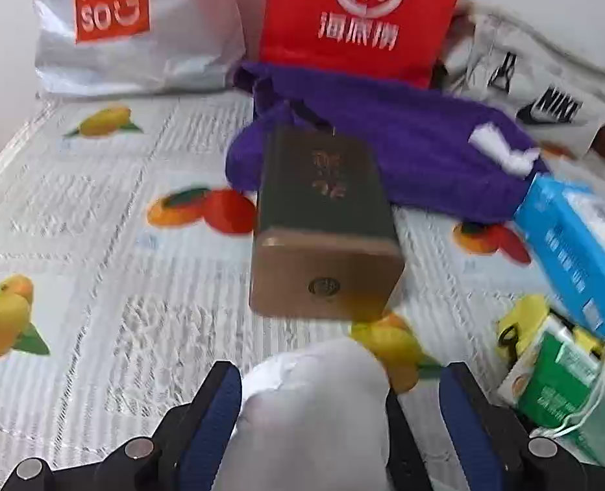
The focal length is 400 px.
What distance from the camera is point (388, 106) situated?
468 millimetres

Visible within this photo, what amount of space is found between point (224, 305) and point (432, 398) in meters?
0.14

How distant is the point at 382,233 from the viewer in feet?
0.69

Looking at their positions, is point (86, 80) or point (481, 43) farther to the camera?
point (481, 43)

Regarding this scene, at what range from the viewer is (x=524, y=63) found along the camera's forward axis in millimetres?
453

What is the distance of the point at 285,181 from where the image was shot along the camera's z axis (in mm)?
231

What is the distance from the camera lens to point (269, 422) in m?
0.12

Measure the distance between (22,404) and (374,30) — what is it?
0.49 meters

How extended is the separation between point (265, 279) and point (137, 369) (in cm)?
8.6

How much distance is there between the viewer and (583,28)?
0.53 m

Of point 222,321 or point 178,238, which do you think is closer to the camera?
point 222,321

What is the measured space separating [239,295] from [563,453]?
0.672ft

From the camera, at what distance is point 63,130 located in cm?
34.9

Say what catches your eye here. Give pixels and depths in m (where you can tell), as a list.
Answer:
- pale soft white-and-mint pouch [321,460]
- dark green tin box [321,226]: 0.207 m

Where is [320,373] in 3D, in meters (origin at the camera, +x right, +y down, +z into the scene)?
(0.006, 0.047, 0.140)

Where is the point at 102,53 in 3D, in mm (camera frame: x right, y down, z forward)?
(-212, -201, 345)

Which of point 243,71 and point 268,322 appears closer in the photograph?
point 268,322

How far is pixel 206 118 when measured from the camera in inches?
15.49
